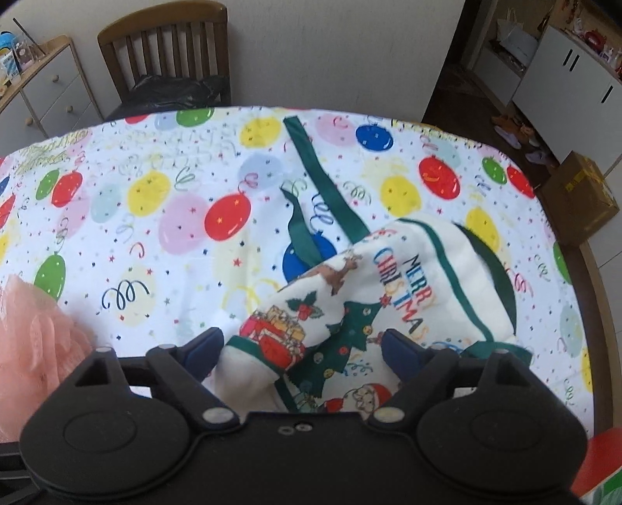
Relative to pixel 237,370, pixel 459,117 is further back by 139cm.
Along the camera's viewing axis, pixel 145,461 is 4cm out.
distance from pixel 244,324 to pixel 459,117 is roughly 199cm
The camera is separated from pixel 490,374 by 7cm.
The straight-line distance between pixel 82,418 and pixel 237,370 is 8cm.
Of pixel 82,418 and pixel 427,402, the camera is closer to pixel 82,418.
The distance between the lens and pixel 244,324 is 13cm.
